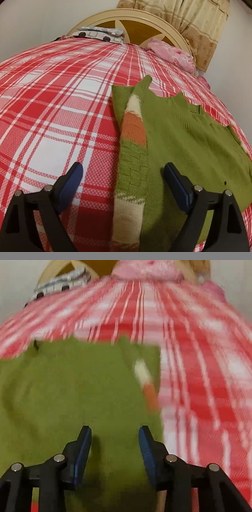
If you measured straight from the sweater at (55,399) to the spot at pixel (60,426) with a ruler, what would you get?
Just about 1.6 inches.
Need depth of the spot at pixel (215,396) from the camera.
Roughly 7.2 inches.
camera to the sweater at (55,399) distance pls
About 6.6 inches.
How far is the sleeve at (146,383) from the spot at pixel (136,485)?
I get 4.6 inches.
From the camera's viewpoint, is the spot at pixel (93,464) closer in than the spot at pixel (55,407)?
yes
Of the two, the spot at pixel (12,390) and the spot at pixel (136,485), which one is farther back?
the spot at pixel (12,390)
How far is the spot at pixel (93,464) to the spot at pixel (208,400)?
Roughly 6.5 inches in a straight line.
